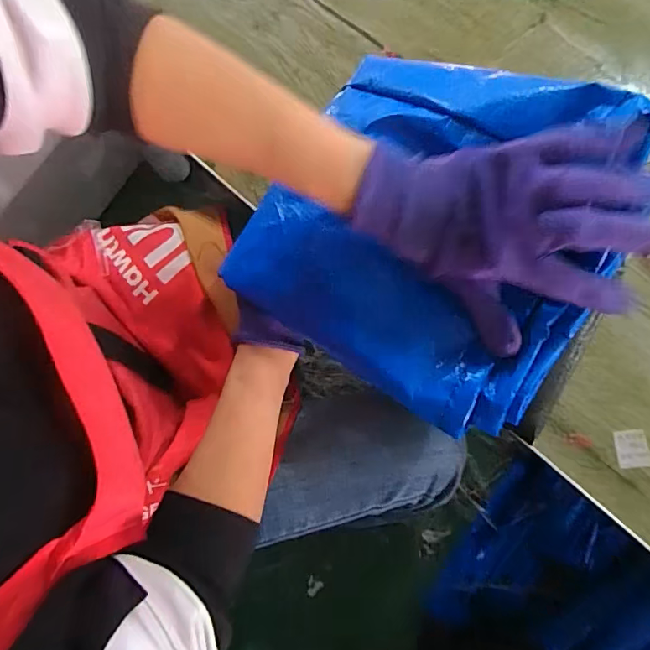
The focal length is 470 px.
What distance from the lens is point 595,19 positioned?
47.4 centimetres

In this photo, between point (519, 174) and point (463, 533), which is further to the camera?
point (463, 533)

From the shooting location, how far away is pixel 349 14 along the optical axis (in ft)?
1.586

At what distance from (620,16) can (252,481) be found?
0.589 meters

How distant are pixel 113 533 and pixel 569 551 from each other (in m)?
0.676

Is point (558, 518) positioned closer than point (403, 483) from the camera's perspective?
No

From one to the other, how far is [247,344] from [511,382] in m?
0.213

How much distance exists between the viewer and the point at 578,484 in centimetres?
39.5

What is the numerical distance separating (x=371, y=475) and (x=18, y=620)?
0.265 m

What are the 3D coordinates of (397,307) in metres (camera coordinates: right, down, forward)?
(0.053, -0.013, 0.346)

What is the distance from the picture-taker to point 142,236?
50.0cm

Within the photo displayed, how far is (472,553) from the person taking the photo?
2.535 ft

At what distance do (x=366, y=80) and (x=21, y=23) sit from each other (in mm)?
255

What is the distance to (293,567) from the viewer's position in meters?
0.851

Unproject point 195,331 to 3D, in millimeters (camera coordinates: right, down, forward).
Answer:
(-135, 6, 498)

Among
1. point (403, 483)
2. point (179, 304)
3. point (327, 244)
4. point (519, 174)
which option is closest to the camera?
point (519, 174)

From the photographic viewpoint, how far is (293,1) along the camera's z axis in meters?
0.491

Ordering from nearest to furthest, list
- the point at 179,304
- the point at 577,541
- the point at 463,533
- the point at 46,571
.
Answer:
the point at 46,571 < the point at 179,304 < the point at 577,541 < the point at 463,533

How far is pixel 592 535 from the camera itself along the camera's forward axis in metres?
0.712

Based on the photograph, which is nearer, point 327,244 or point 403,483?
point 327,244

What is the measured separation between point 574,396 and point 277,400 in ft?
0.848

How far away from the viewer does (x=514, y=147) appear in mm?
269

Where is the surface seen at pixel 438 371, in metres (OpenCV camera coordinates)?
(0.079, 0.032, 0.328)
